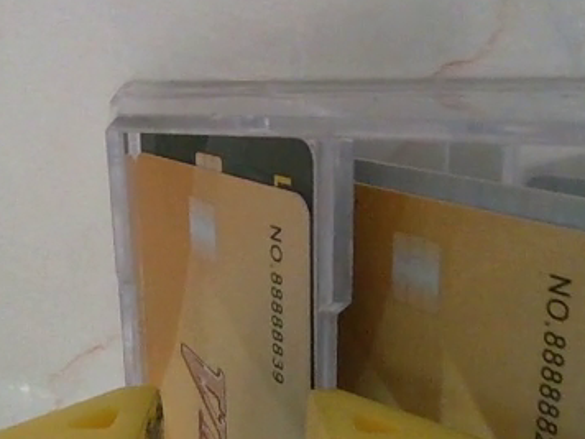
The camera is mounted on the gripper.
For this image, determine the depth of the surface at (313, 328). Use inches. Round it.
4in
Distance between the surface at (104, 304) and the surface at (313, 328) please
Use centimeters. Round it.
7cm
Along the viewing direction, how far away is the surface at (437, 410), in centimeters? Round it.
9cm
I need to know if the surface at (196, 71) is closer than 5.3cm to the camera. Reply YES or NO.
NO
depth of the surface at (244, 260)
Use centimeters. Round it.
10cm
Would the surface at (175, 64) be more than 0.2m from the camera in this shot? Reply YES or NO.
NO
